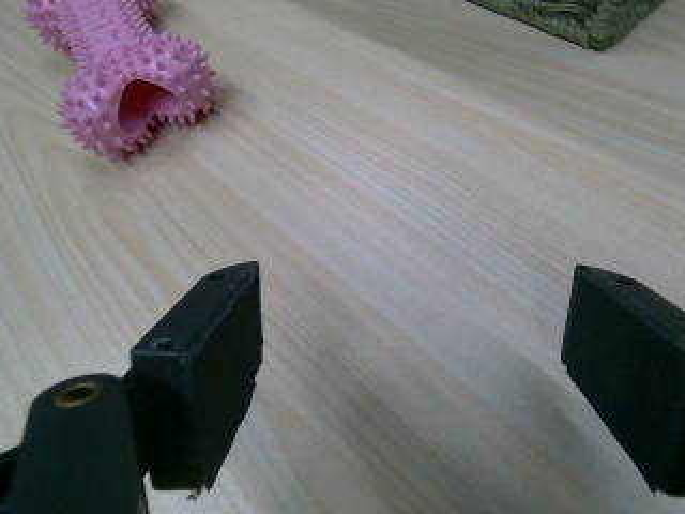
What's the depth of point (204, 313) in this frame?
about 75 mm
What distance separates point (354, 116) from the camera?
about 177 mm
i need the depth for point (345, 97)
about 183 mm
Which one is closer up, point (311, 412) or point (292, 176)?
point (311, 412)
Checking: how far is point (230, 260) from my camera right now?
about 154 mm
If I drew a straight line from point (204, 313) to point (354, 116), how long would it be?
about 122 mm
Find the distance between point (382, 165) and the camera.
about 162 mm
